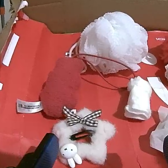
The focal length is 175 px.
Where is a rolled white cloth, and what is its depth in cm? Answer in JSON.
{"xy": [138, 98], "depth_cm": 18.6}
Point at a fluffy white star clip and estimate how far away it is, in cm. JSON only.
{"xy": [83, 136], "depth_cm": 16.6}
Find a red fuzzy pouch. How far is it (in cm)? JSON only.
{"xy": [60, 88], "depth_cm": 18.2}
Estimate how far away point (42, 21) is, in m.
0.26
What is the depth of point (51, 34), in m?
0.28
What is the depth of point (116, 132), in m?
0.18
